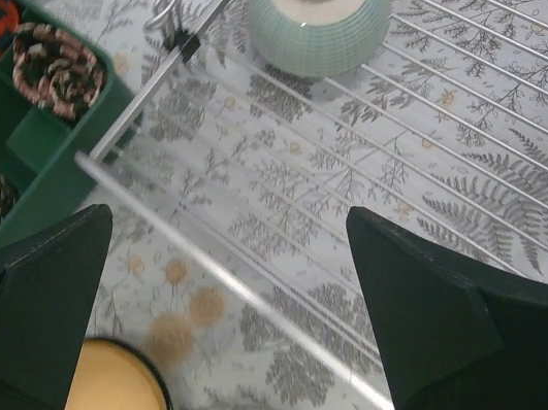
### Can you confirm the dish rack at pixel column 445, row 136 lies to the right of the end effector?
yes

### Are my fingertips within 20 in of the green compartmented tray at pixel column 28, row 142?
yes

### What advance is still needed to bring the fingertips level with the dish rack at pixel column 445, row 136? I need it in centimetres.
14.6 cm

